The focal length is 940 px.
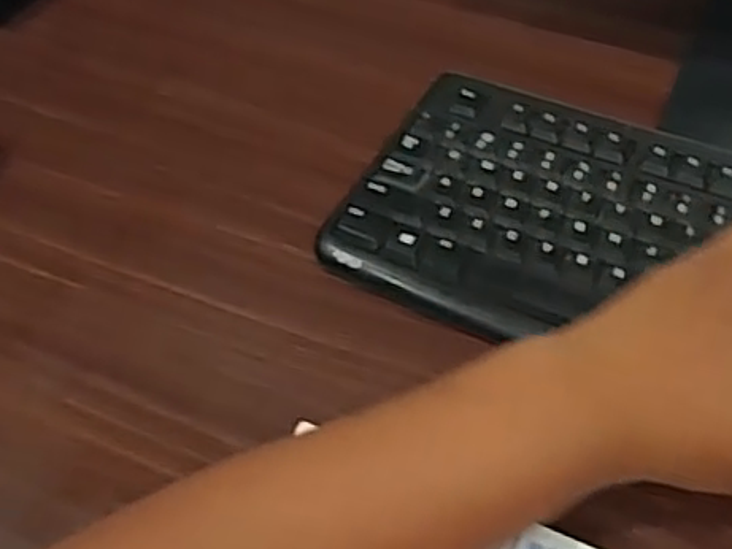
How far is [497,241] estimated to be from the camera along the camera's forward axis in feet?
1.512

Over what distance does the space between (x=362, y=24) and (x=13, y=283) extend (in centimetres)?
27.5

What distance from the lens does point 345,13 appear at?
25.22 inches

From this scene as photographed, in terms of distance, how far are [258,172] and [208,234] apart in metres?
0.051

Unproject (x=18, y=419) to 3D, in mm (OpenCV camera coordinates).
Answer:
(-152, 65, 450)

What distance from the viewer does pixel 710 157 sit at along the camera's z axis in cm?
47.5

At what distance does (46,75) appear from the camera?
612 mm

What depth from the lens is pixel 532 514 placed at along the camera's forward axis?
1.068 feet

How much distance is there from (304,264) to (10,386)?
0.151m

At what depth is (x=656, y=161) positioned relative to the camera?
0.477 meters

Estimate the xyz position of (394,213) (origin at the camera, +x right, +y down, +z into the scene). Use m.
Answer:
(0.016, -0.031, 0.480)

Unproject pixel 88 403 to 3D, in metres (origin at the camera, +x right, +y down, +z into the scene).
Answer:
(-0.124, 0.060, 0.458)

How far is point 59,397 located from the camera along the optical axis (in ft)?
1.506

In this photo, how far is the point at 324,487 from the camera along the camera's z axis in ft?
1.013

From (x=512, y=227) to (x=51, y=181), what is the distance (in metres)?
0.272

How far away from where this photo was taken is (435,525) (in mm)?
317
